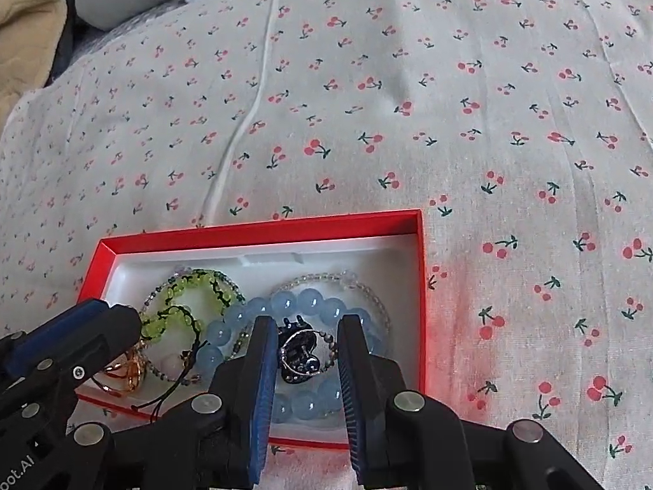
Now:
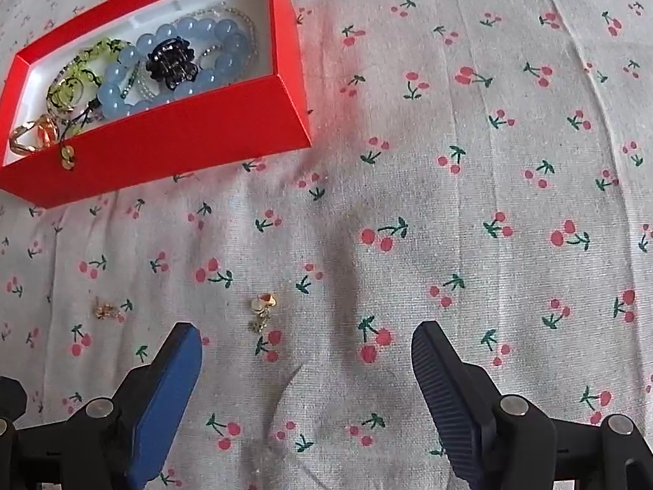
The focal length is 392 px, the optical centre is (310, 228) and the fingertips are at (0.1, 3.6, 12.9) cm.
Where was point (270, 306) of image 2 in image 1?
out of view
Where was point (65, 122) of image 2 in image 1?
[157, 374]
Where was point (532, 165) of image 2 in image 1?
out of view
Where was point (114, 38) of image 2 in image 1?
[218, 271]
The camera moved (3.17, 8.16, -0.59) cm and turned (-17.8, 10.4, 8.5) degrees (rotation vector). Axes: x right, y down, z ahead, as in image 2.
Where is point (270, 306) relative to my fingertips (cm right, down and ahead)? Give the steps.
In image 1: out of view, so can't triangulate
Estimated depth ~ 16.4 cm
Right of the camera = (x - centre x) * depth / focal length = (270 - 310) * 16.4 / 392 = -1.7 cm
Down from the camera = (y - centre y) * depth / focal length = (306 - 228) * 16.4 / 392 = 3.3 cm
From the fingertips = (right, down, depth) - fingertips = (-1.7, 3.3, 16.4) - (0.1, 3.6, 12.9) = (-1.8, -0.3, 3.5) cm
Between the fingers? no
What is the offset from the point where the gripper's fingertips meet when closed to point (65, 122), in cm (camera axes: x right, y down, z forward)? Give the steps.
In image 1: (157, 374)
Lens distortion: too large to triangulate
Estimated depth ~ 16.8 cm
Right of the camera ~ -12.6 cm
Down from the camera ~ -5.5 cm
From the fingertips = (right, down, depth) - fingertips = (-12.6, -5.5, 16.8) - (0.1, 3.6, 12.9) = (-12.7, -9.1, 3.9) cm
Between the fingers? no
